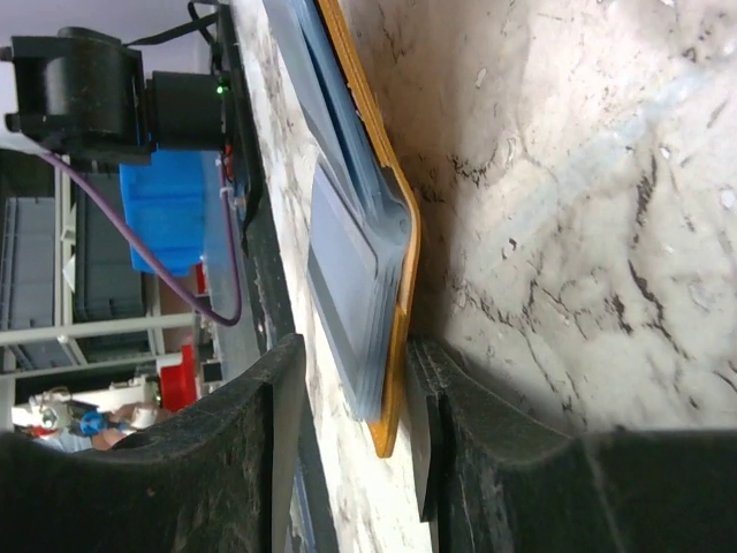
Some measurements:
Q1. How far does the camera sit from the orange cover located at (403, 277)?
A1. 13.4 cm.

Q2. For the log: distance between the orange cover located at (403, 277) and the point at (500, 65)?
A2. 5.7 cm.

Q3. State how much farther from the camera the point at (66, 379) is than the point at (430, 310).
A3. 226.8 cm.

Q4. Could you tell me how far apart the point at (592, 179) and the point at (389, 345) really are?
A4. 7.5 cm.

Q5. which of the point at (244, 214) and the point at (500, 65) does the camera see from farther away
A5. The point at (244, 214).

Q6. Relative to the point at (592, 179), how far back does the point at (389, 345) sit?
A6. 5.5 cm.

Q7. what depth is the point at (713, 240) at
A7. 6.9 cm.

